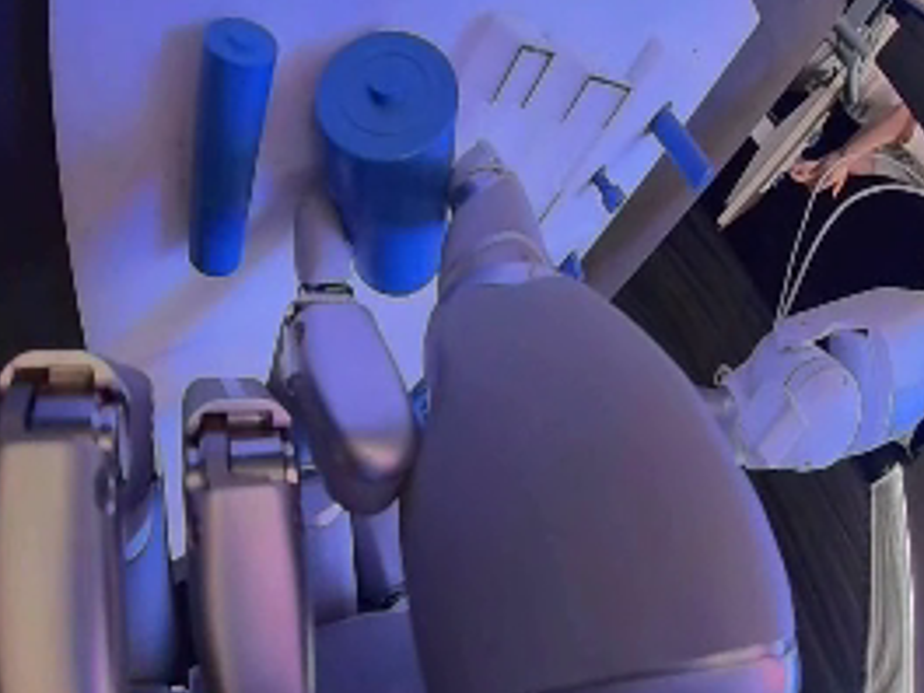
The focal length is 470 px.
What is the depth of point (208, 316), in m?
0.141
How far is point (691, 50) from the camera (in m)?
0.229
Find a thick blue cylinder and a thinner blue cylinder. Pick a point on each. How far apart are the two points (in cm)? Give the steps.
Thick blue cylinder: at (393, 138), depth ≈ 9.7 cm
Thinner blue cylinder: at (232, 138), depth ≈ 8.5 cm
Difference in the image plane ≈ 3.1 cm
Depth difference = 9.7 − 8.5 = 1.2 cm
Straight-line distance = √(difference in the image plane² + depth difference²) = √(3.1² + 1.2²) = 3.3 cm
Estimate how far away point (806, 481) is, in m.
1.577
